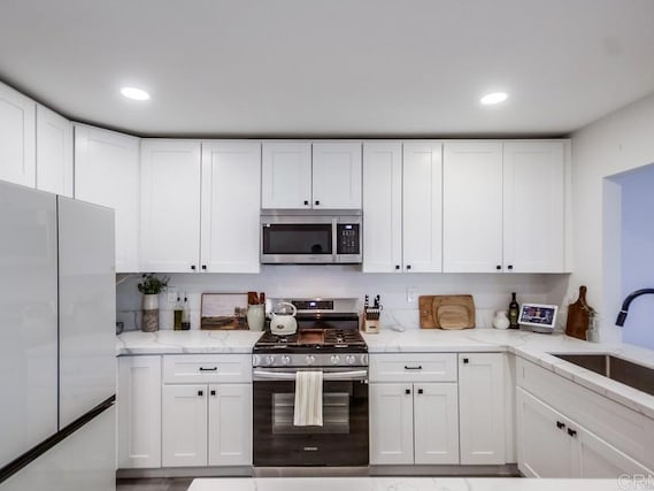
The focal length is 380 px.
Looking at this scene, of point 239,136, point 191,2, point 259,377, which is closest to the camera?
point 191,2

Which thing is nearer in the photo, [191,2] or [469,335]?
[191,2]

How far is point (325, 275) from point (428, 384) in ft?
3.73

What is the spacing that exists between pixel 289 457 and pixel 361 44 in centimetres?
239

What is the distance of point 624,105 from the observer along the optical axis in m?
2.34

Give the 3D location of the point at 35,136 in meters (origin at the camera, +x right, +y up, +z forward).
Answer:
(-1.70, 0.63, 2.19)

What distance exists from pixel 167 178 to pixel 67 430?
1.91 m

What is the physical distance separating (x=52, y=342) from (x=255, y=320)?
1.75m

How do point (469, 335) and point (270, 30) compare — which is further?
point (469, 335)

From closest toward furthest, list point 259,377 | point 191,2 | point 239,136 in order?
point 191,2
point 259,377
point 239,136

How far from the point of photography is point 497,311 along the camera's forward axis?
318 centimetres

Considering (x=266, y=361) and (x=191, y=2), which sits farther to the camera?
(x=266, y=361)

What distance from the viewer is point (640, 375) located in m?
2.16

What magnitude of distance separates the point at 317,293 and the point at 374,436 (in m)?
1.13

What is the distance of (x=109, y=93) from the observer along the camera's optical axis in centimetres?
215

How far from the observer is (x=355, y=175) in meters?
2.88

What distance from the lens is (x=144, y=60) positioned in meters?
1.79

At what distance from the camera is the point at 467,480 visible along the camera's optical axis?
0.96 metres

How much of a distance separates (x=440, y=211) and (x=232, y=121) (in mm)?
1651

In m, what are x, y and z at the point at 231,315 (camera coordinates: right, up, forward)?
(-0.79, -0.58, 3.12)

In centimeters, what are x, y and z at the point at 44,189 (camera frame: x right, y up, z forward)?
(-168, 33, 224)

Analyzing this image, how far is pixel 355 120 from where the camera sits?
258cm

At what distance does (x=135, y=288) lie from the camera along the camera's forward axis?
3.09 meters
